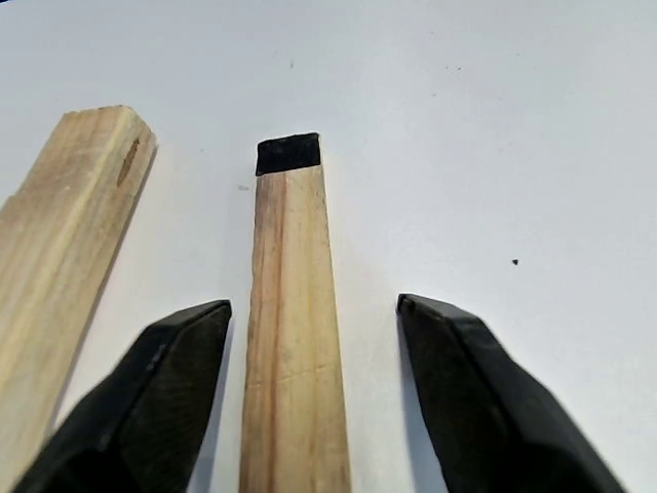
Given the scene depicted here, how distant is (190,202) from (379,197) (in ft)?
0.263

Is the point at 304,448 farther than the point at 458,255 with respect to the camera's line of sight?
No

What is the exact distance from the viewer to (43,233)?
0.358 ft

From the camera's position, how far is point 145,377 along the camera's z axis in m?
0.060

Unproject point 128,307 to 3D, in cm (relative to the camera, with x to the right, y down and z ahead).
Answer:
(-7.2, 1.2, 11.6)

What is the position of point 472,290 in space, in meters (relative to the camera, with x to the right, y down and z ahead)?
(0.050, 0.005, 0.105)

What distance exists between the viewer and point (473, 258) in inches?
4.32

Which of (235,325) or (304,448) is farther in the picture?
(235,325)

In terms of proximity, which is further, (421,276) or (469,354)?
(421,276)

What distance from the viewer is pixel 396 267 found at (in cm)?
11.1

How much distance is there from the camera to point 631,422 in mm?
84

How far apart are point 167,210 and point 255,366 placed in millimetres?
86

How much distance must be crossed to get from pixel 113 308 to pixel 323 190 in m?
0.090

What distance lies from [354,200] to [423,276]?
41 millimetres

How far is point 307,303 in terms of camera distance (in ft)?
0.299

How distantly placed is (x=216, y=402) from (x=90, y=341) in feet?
0.179

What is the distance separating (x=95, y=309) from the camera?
0.387ft

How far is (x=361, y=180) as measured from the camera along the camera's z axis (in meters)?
0.129

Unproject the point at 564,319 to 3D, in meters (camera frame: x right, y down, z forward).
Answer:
(0.076, 0.014, 0.098)

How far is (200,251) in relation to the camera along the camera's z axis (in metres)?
0.123

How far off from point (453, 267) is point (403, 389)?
1.79 inches
